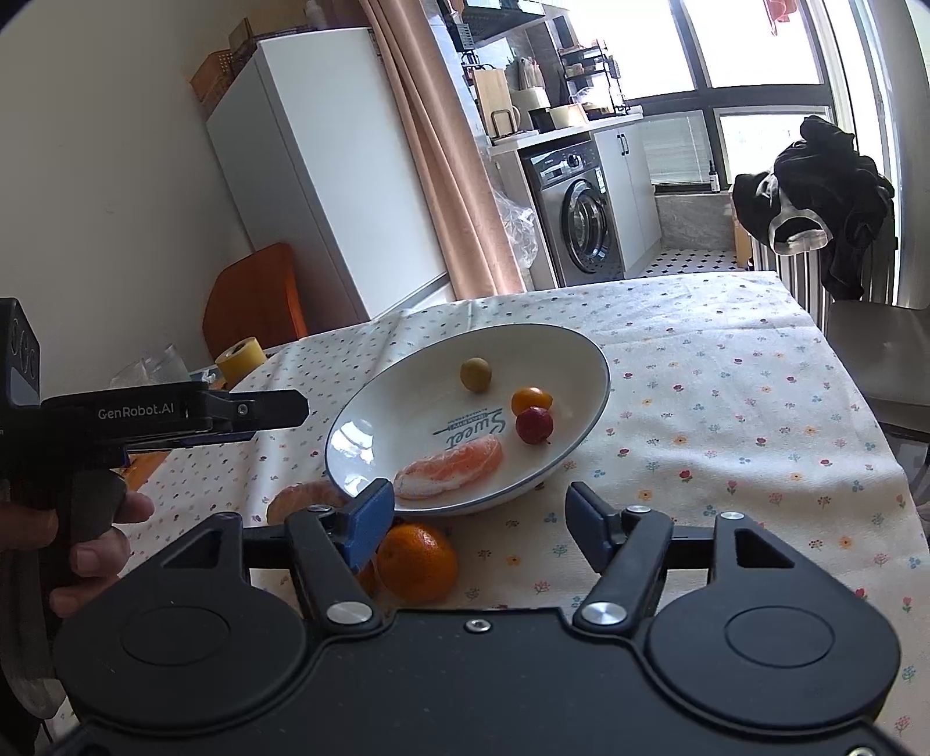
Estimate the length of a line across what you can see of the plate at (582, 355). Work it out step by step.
Physical size ~ 19.5 cm
Opposite edges: (333, 480), (607, 364)
Size in the image = sqrt((607 - 333)**2 + (480 - 364)**2) = 298 px
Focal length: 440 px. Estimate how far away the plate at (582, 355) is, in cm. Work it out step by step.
Depth = focal length * physical size / size in the image = 440 * 19.5 / 298 = 28.8 cm
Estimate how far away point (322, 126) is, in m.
0.936
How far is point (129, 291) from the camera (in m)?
1.027
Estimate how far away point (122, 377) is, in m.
0.480
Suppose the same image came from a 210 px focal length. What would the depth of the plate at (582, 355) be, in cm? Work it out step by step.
Depth = focal length * physical size / size in the image = 210 * 19.5 / 298 = 13.7 cm
